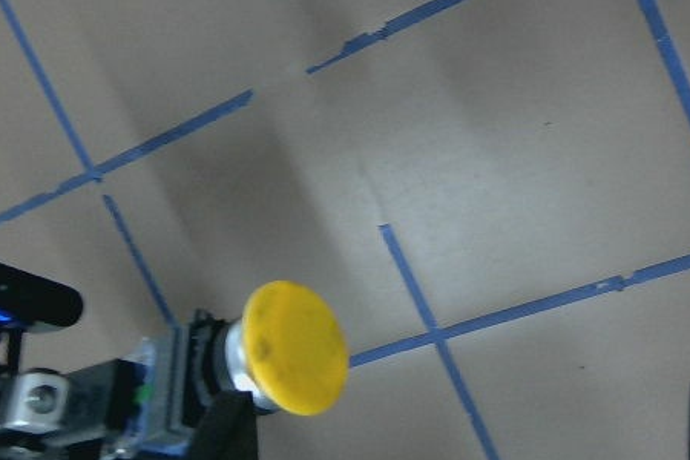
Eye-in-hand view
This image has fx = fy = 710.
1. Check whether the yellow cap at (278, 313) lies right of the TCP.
No.
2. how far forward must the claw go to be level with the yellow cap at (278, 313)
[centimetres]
Approximately 20.4 cm.
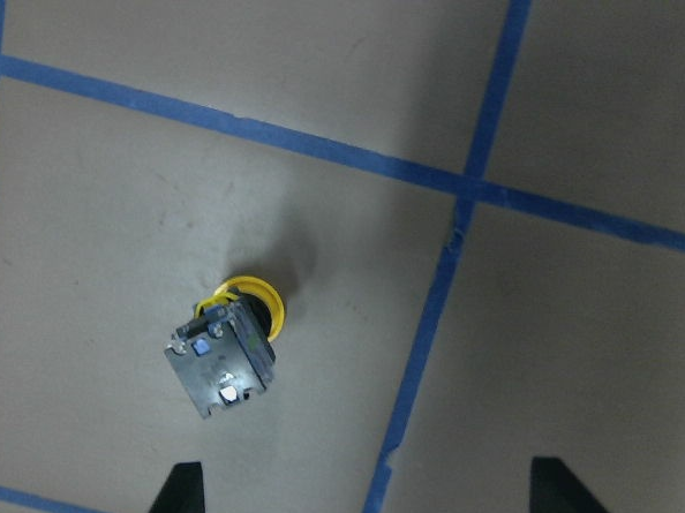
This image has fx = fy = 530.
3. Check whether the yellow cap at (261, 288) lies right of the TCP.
No.
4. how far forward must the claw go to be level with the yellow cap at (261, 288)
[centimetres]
Approximately 11.7 cm.
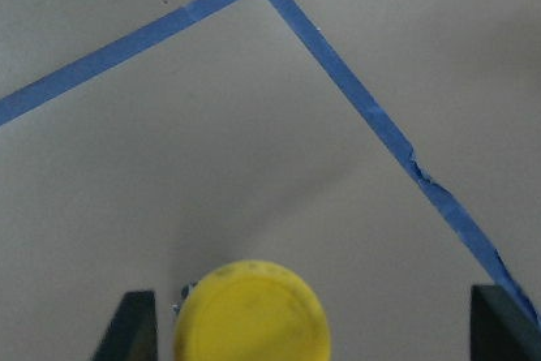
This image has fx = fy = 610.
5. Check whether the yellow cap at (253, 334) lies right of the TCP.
No.
